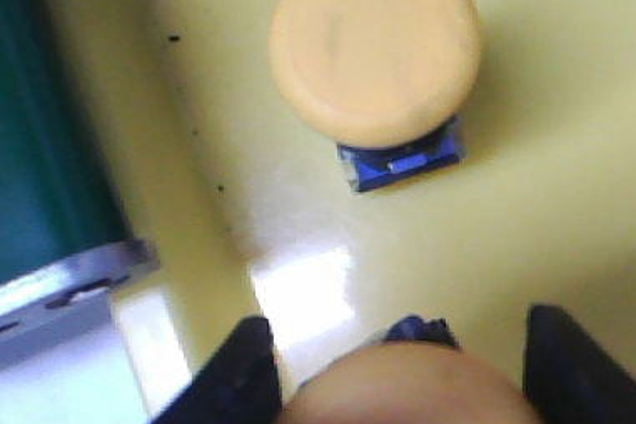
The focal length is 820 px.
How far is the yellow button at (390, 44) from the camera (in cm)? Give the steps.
Real span ≈ 3.6 cm
Edge pixels: (269, 44), (479, 44)
Span in the image = 479 - 269 = 210 px
Depth = focal length * real span / span in the image = 820 * 3.6 / 210 = 14.1 cm
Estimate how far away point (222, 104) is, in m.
0.21
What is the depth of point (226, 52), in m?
0.21
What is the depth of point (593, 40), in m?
0.22
